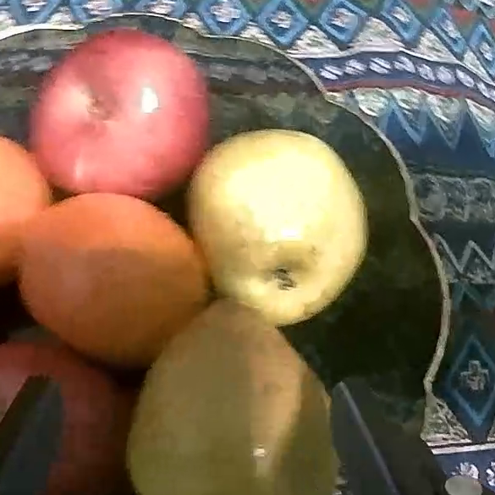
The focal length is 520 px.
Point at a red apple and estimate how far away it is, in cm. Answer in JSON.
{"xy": [121, 111], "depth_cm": 17.8}
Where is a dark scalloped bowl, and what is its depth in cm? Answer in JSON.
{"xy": [399, 220], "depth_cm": 18.7}
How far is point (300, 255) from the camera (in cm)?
15.9
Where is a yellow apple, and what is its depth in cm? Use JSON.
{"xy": [277, 223], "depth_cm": 15.8}
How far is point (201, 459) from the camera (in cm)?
12.2
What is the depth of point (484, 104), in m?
0.256
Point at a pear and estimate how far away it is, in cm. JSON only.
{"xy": [230, 441], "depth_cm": 12.3}
